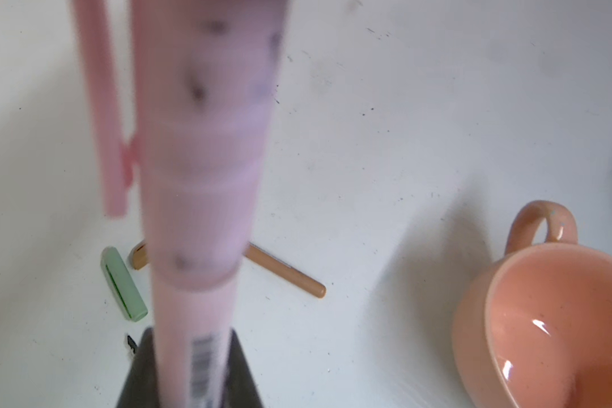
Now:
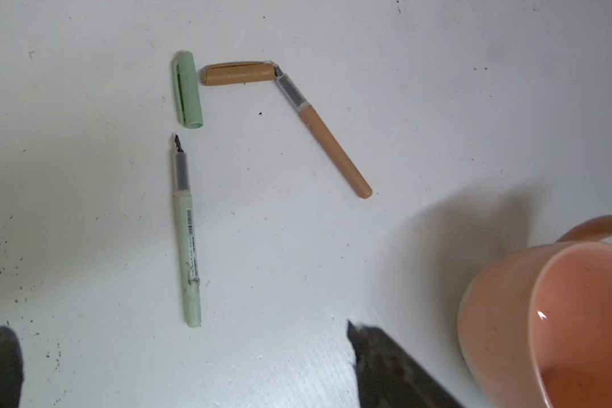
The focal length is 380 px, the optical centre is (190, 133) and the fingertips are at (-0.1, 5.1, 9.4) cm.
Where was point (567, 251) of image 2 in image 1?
[502, 270]
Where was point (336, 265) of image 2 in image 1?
[326, 381]
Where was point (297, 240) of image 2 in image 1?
[280, 377]
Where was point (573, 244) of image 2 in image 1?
[506, 260]
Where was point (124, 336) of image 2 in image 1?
out of view
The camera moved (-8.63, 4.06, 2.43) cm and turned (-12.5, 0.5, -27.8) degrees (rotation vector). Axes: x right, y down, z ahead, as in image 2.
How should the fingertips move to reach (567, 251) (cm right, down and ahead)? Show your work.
Same point in image 1: (502, 270)
Lens distortion: small
Without the rotation = (502, 270) rotated by (12.5, -0.5, 27.8) degrees = (398, 299)
Parallax in x = 398 - 567 = -169 px
Pixels from centre = 398 - 190 = 208 px
Depth = (focal length * move right - pixels from centre * move ahead) / parallax = (380 * (-8.63) - 208 * 2.43) / (-169) = (-3279.4 - 505.44) / (-169) = -3784.84 / (-169) = 22.4 cm
Right of the camera: about 22.3 cm
Down from the camera: about 6.5 cm
From the fingertips = (right, down, depth) - fingertips = (22.3, 6.5, 22.4) - (-0.1, 5.1, 9.4) = (22.4, 1.4, 13.0) cm
Would closing now pinch that exact spot? no
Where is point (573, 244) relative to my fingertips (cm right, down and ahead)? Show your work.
Same point in image 1: (506, 260)
Lens distortion: small
Without the rotation = (506, 260) rotated by (12.5, -0.5, 27.8) degrees = (407, 293)
Parallax in x = 407 - 573 = -166 px
Pixels from centre = 407 - 190 = 217 px
Depth = (focal length * move right - pixels from centre * move ahead) / parallax = (380 * (-8.63) - 217 * 2.43) / (-166) = (-3279.4 - 527.31) / (-166) = -3806.71 / (-166) = 22.9 cm
Right of the camera: about 23.2 cm
Down from the camera: about 6.3 cm
From the fingertips = (right, down, depth) - fingertips = (23.2, 6.3, 22.9) - (-0.1, 5.1, 9.4) = (23.3, 1.2, 13.5) cm
Would closing now pinch that exact spot? no
